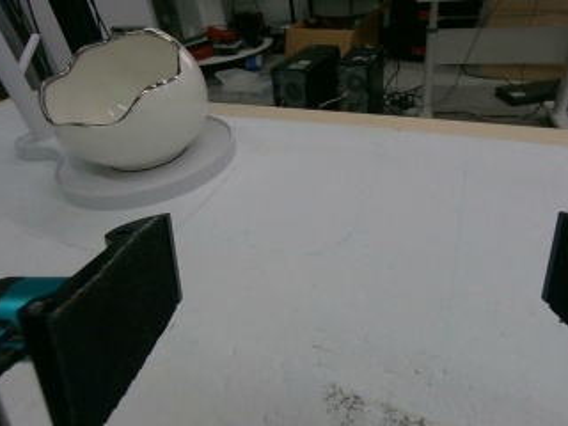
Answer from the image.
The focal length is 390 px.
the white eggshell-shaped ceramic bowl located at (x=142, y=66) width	5 inches
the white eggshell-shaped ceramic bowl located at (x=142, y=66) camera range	14 inches
